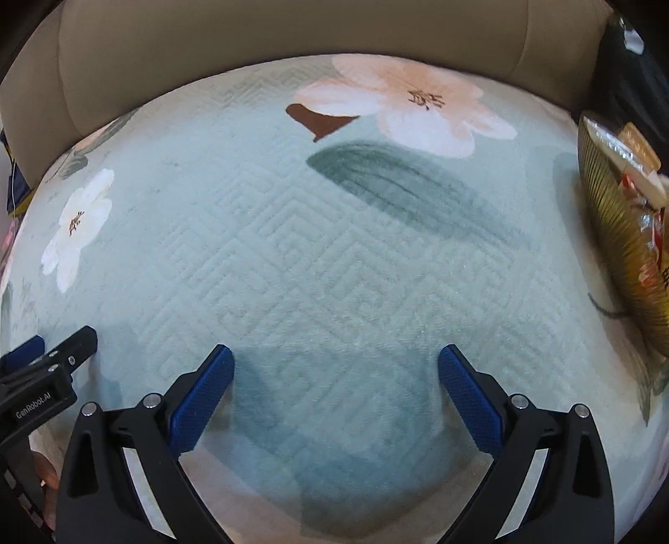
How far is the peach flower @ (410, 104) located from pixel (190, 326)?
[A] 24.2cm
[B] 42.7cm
A
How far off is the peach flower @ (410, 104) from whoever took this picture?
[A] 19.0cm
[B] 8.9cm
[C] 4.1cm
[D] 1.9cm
A
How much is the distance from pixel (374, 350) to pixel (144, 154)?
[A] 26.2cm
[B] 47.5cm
A
